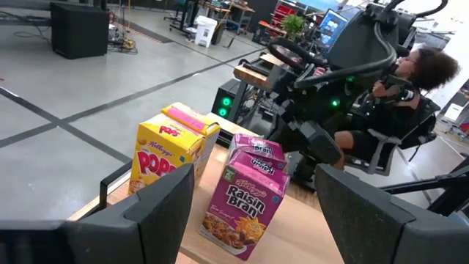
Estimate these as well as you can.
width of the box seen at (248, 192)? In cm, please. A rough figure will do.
7 cm
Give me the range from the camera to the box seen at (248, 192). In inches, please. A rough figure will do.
10 in
